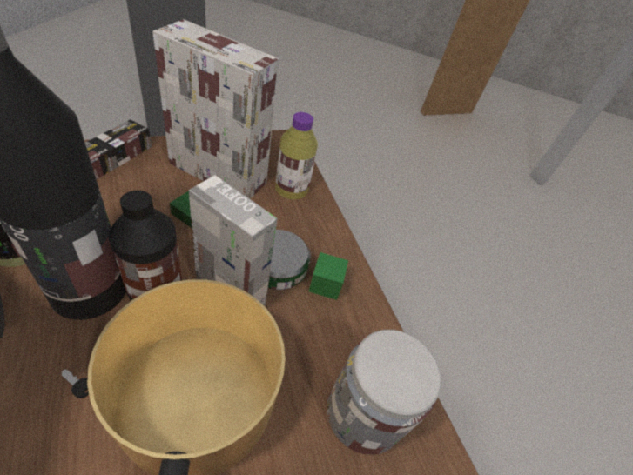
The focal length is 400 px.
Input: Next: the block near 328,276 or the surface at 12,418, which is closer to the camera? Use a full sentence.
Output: Of the two, the block near 328,276 and the surface at 12,418, the one nearest the camera is the surface at 12,418.
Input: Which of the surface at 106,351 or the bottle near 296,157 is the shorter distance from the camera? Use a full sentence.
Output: Weighing the surface at 106,351 against the bottle near 296,157 for camera distance, the nearer is the surface at 106,351.
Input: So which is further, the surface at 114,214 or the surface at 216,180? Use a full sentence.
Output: Between the surface at 114,214 and the surface at 216,180, the greater distance from the camera belongs to the surface at 114,214.
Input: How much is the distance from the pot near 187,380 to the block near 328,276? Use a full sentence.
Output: A straight line from the pot near 187,380 to the block near 328,276 would be 21 centimetres long.
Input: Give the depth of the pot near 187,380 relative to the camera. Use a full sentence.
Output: From where the picture was taken, the pot near 187,380 is about 43 centimetres away.
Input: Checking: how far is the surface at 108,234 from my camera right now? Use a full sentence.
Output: The surface at 108,234 appears at a camera distance of 42 centimetres.
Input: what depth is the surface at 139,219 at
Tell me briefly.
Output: The surface at 139,219 is at a depth of 40 centimetres.
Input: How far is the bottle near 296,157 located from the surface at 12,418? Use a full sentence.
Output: Between the bottle near 296,157 and the surface at 12,418, the distance is 46 centimetres.
